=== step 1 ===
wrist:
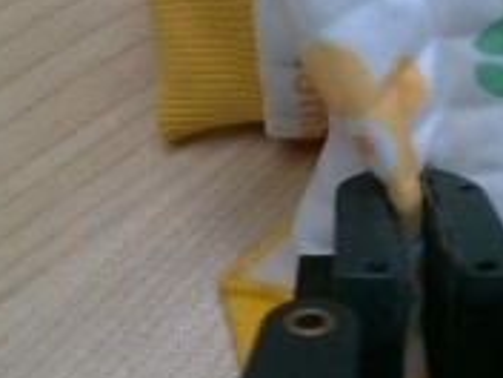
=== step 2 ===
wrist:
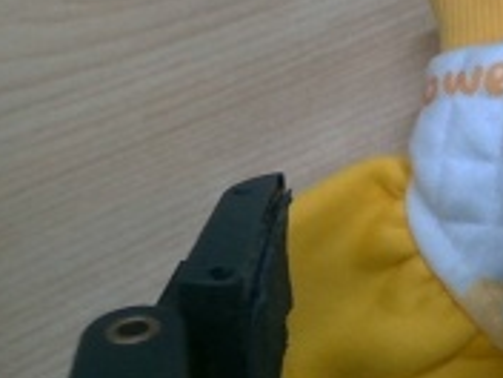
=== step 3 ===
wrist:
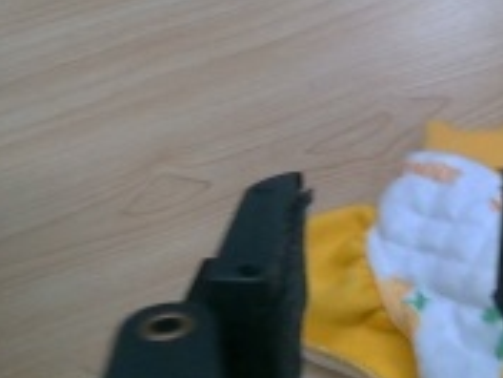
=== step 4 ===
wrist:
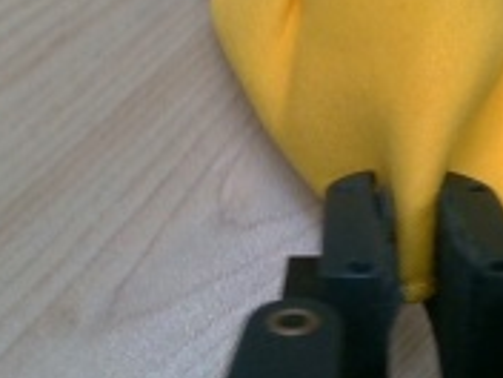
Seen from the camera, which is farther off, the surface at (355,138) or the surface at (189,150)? The surface at (189,150).
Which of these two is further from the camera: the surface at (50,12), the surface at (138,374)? The surface at (50,12).
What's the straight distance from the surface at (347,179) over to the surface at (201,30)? 0.063 meters.
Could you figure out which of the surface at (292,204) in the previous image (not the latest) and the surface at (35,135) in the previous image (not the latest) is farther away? The surface at (35,135) in the previous image (not the latest).
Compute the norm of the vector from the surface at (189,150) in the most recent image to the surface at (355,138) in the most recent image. 0.045 meters.
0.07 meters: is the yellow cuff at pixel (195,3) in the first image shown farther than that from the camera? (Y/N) Y.
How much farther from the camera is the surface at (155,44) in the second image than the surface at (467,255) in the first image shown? 0.079 meters.
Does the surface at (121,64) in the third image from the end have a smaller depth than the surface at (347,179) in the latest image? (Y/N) N.
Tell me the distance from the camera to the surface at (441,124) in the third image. 0.218 meters.
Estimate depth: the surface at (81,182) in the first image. 0.126 meters.
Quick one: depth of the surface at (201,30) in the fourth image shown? 0.142 meters.
